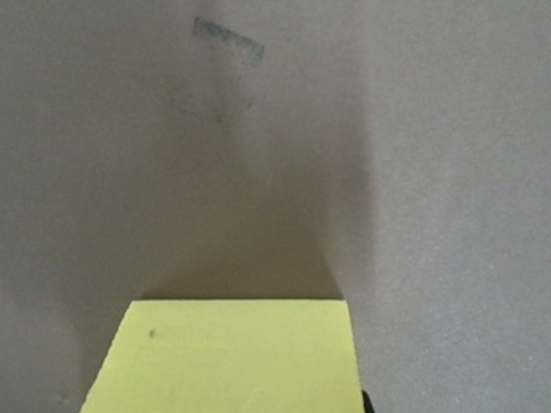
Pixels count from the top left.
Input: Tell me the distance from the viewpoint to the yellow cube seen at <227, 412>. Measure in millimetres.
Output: 124 mm
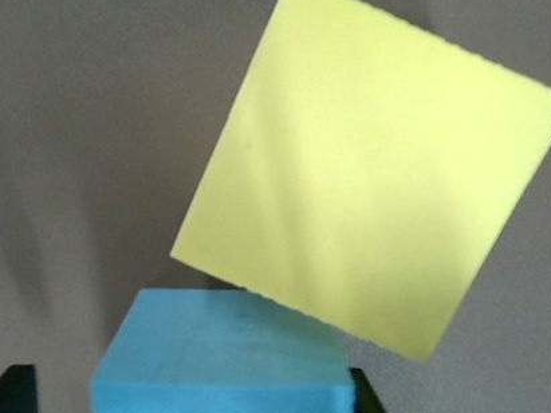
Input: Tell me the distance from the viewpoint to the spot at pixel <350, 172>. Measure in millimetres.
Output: 107 mm
